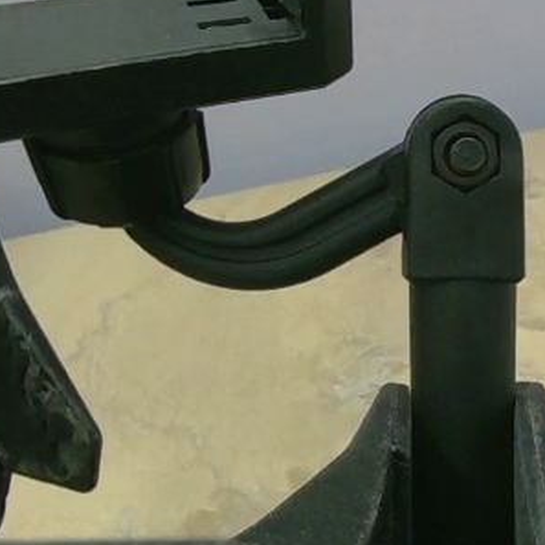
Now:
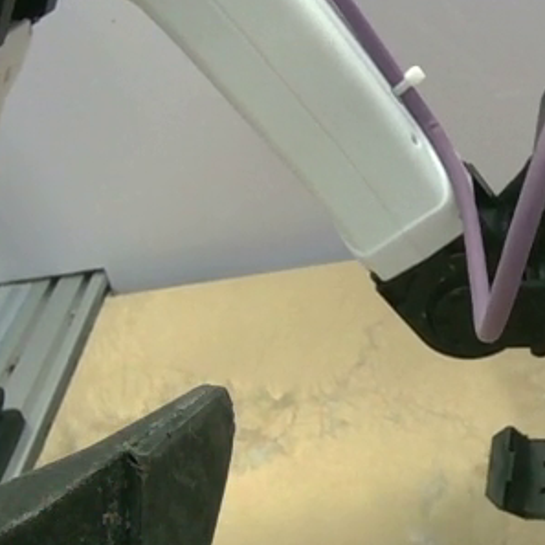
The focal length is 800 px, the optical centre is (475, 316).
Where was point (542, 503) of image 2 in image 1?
moved
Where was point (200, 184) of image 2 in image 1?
out of view
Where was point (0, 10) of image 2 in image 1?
moved
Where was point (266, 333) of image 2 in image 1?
out of view
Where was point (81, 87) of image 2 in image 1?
out of view
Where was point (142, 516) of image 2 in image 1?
on the gripper
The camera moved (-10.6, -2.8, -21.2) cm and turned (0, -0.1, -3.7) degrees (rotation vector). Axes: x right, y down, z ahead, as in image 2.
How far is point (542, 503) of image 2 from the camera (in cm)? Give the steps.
In image 1: it moved, so can't triangulate
Estimated depth: about 27.1 cm
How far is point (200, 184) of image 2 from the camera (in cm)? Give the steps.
In image 1: out of view, so can't triangulate
Estimated depth: about 68.6 cm
